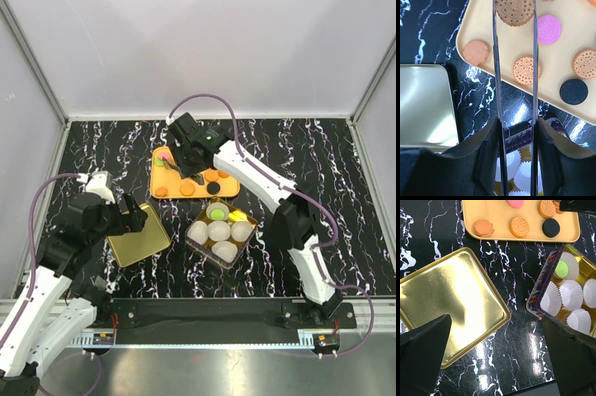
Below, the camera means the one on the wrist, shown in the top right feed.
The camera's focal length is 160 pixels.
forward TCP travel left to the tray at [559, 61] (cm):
14
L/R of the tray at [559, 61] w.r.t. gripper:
right
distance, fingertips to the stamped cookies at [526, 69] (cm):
14
